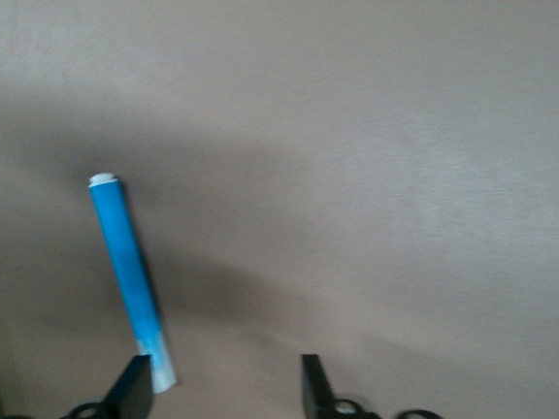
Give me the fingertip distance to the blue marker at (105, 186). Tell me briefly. About 11.7 centimeters from the blue marker.
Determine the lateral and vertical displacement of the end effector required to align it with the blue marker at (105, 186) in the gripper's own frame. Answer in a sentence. You'd move 6.8 centimeters to the left and 8.0 centimeters up.
